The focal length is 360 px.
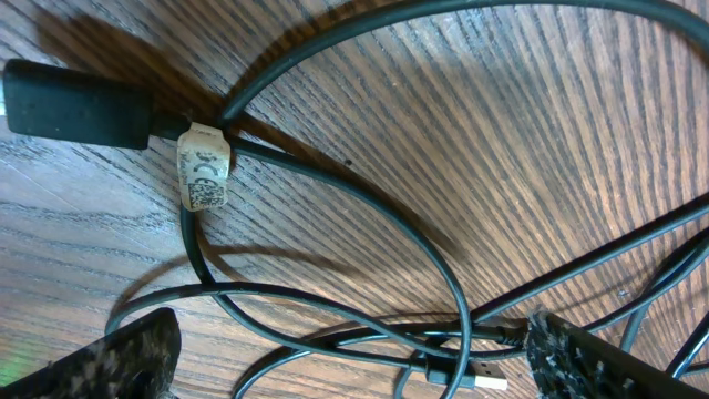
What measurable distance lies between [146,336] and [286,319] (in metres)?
0.053

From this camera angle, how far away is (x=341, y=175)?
92 millimetres

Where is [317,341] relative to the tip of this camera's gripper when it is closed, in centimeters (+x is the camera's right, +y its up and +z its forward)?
(-1.4, -2.0, 4.1)

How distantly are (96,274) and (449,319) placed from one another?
12.1cm

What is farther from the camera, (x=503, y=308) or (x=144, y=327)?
(x=503, y=308)

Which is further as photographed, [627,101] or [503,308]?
[503,308]

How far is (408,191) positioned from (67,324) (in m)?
0.118

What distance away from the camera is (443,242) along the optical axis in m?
0.112

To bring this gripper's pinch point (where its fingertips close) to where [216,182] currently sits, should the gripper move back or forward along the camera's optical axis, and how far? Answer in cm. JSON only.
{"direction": "back", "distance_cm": 1.8}

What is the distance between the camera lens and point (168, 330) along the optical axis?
9.1 centimetres

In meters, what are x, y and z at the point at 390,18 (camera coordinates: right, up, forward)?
(0.007, 0.035, 0.068)

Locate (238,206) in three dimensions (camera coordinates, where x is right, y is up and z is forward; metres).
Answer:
(-0.031, -0.002, 0.094)

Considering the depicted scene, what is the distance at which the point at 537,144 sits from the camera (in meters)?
0.093

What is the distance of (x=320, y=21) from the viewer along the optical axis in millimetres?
69

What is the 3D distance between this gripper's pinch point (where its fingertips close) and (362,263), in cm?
2.4

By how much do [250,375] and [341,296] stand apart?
0.058m

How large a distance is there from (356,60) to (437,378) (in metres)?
0.118

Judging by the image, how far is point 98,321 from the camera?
0.384 ft

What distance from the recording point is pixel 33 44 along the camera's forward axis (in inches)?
2.57

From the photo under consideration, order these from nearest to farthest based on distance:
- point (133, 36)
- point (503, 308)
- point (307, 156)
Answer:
1. point (133, 36)
2. point (307, 156)
3. point (503, 308)

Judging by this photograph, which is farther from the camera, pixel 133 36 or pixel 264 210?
pixel 264 210

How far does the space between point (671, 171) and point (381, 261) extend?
9.0 centimetres

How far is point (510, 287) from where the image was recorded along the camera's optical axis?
0.133 metres

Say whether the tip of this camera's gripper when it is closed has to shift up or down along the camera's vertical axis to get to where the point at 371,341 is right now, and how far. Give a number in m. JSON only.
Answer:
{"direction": "down", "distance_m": 0.024}

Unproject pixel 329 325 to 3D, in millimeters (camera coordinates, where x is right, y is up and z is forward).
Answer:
(-10, -46, 133)

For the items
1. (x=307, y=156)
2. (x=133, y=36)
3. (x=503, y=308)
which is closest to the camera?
(x=133, y=36)

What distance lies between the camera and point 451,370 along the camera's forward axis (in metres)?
0.133
